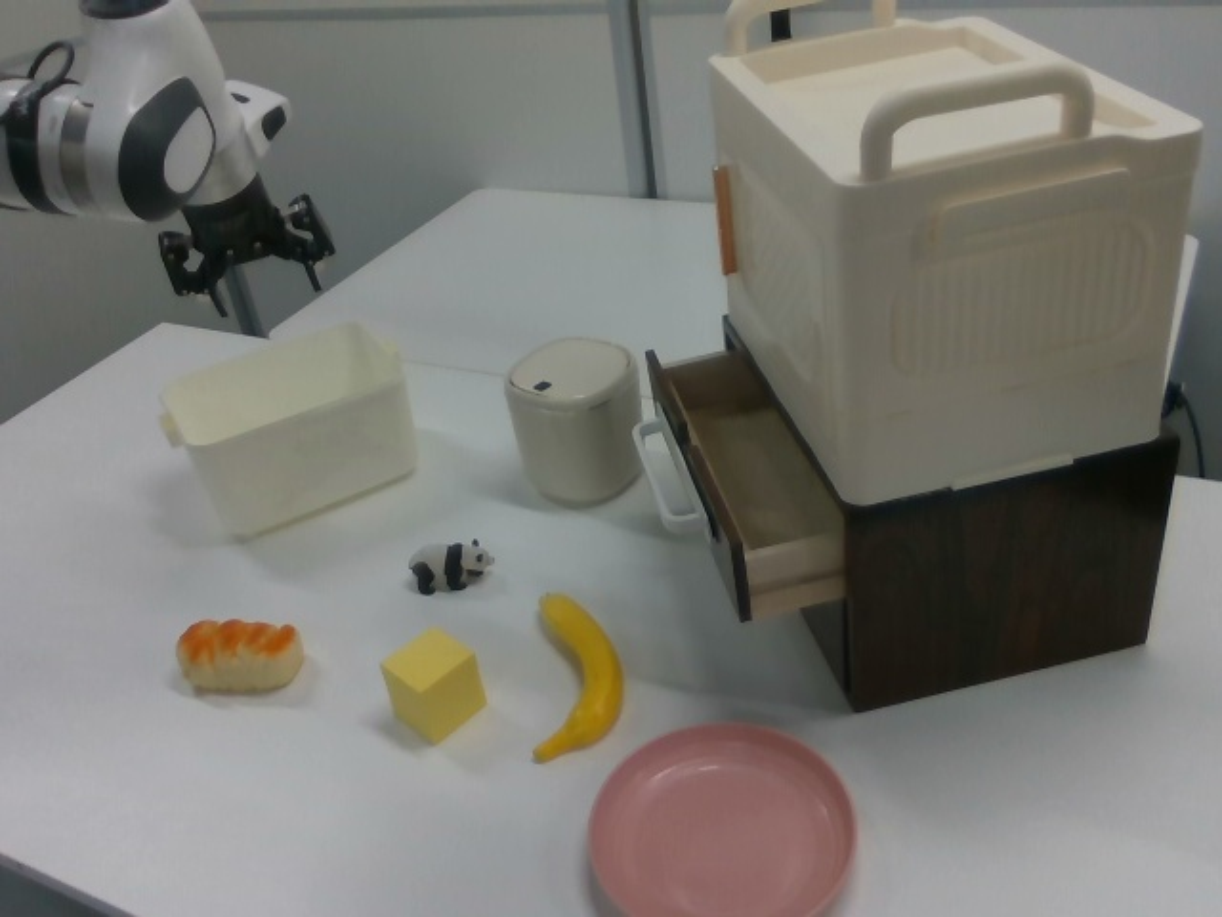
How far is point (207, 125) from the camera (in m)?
0.892
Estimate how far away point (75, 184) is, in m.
0.845
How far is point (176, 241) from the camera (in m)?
1.059
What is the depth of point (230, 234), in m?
1.024
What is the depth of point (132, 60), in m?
0.842
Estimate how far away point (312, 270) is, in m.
1.132
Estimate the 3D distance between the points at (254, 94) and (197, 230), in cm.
12.9
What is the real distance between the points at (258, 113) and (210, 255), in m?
0.150
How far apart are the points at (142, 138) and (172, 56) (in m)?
0.076
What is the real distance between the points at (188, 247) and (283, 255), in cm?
8.4
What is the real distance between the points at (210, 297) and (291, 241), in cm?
9.6
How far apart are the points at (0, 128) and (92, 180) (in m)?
0.076
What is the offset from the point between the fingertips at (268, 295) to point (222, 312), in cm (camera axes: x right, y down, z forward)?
-4.0, 1.9, -1.7
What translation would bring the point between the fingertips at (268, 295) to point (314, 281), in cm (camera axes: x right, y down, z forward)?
4.8, -1.2, -1.1
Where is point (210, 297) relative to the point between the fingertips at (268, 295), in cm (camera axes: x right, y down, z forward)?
-4.4, 0.7, -3.8
